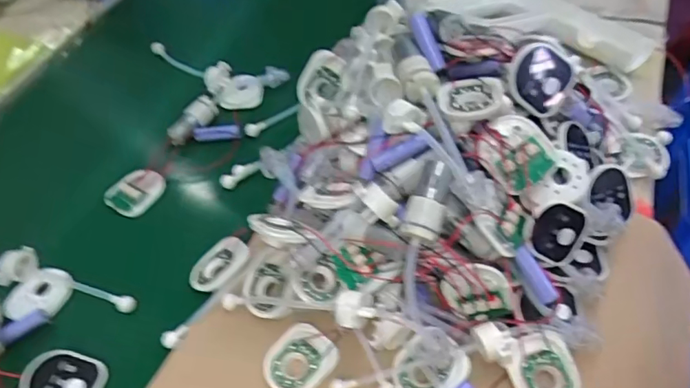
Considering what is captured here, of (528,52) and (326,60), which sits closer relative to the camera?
(528,52)

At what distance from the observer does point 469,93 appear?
40.8 cm

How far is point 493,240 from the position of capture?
1.300 ft

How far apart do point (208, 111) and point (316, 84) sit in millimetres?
173

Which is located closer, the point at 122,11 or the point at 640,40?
the point at 640,40

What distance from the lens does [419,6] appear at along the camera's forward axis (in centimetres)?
80.0

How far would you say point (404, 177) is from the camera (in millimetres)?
406

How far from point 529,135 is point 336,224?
0.532 feet

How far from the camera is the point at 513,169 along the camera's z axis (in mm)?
402

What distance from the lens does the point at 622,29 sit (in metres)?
0.67

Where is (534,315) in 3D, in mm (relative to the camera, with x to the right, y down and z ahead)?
(150, 96, 424)

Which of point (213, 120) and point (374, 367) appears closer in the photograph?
point (374, 367)

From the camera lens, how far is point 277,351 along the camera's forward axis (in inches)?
17.37

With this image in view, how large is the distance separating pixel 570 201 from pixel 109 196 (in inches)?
17.92

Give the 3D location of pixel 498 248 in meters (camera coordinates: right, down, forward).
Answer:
(0.114, 0.040, 0.398)

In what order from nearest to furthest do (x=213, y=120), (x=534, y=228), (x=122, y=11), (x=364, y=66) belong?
1. (x=534, y=228)
2. (x=364, y=66)
3. (x=213, y=120)
4. (x=122, y=11)

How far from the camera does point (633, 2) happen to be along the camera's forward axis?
27.93 inches

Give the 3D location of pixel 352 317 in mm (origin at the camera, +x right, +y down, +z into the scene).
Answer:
(5, 89, 384)

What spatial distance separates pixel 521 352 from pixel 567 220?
0.357 ft

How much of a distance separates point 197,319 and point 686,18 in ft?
3.64

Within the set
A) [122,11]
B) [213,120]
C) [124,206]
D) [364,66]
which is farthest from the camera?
[122,11]

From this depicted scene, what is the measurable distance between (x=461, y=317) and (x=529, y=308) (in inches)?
2.14

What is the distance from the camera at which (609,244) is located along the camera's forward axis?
458 mm
